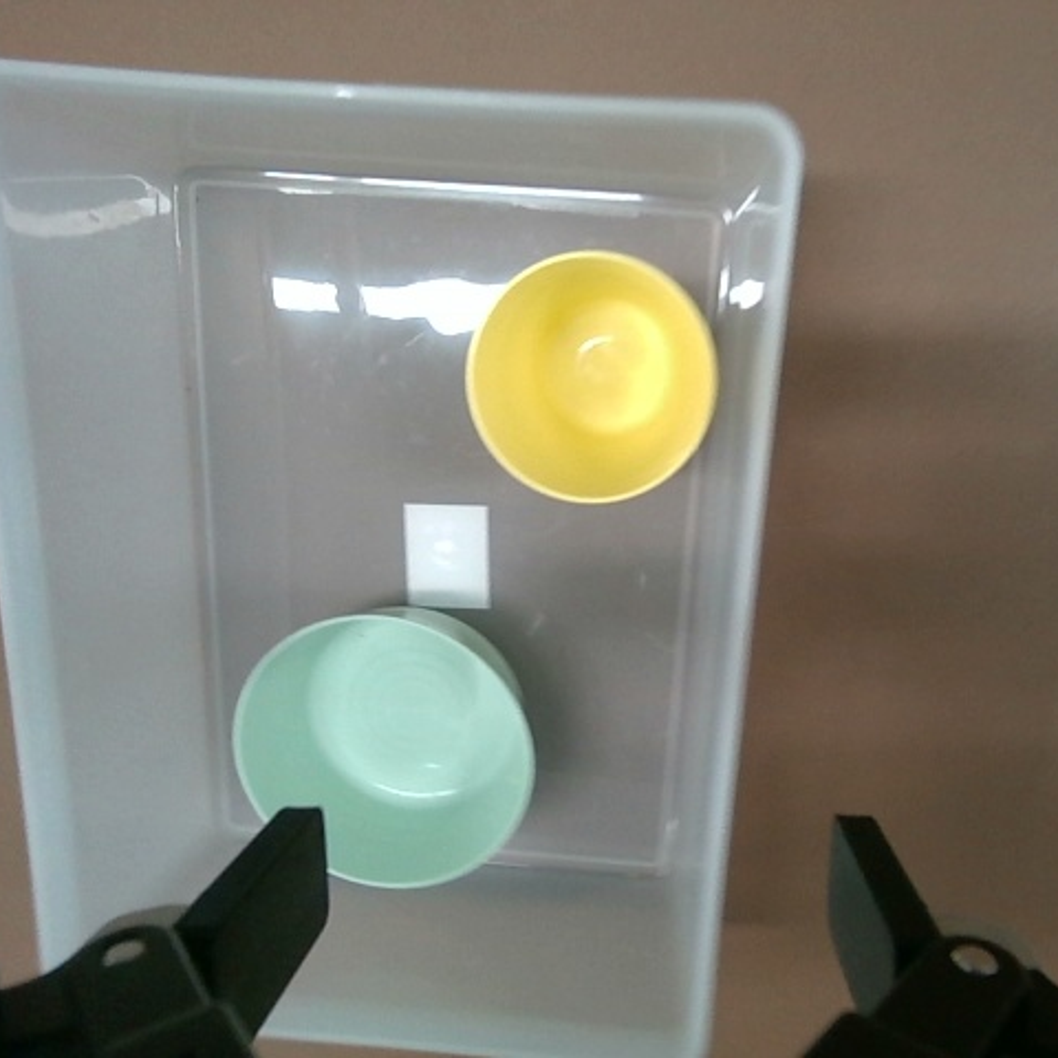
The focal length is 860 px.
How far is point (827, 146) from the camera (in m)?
0.324
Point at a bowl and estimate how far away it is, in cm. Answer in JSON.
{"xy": [382, 752], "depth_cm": 38.9}
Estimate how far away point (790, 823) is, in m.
0.392
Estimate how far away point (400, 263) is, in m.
0.340
